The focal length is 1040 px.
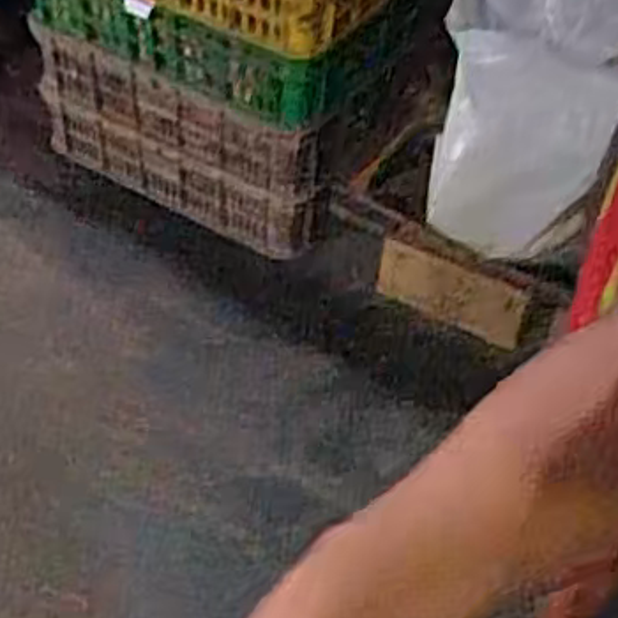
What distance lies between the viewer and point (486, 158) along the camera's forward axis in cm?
138.3

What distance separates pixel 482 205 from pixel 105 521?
0.722m

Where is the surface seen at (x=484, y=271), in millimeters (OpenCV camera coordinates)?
(279, -59, 1680)

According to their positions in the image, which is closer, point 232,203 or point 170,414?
point 170,414

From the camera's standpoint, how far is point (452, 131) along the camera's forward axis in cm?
143.3

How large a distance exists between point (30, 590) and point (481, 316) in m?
0.808

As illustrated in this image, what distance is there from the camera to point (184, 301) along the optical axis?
5.879ft

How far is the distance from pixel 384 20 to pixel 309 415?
623 millimetres

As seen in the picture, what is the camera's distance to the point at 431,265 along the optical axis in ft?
5.521

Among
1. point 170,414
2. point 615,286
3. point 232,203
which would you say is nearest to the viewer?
point 615,286

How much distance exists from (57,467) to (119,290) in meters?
0.372

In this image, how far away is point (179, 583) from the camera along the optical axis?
150.9 cm

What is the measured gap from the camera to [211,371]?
169.2 centimetres

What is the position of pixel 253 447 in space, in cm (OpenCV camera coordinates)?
(-8.7, 21.8, 162.3)

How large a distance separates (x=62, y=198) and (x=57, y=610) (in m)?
0.852

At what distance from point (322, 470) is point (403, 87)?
64.5 cm

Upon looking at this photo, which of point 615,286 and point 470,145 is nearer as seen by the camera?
point 615,286

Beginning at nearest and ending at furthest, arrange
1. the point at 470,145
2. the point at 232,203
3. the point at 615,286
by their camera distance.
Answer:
the point at 615,286 < the point at 470,145 < the point at 232,203

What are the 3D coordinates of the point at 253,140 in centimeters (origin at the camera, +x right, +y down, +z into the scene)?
(-9.3, -27.8, 175.3)

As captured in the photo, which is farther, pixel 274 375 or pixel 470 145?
pixel 274 375

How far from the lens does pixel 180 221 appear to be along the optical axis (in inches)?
76.84

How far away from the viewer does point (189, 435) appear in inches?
63.91

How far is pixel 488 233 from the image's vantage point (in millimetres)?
1414
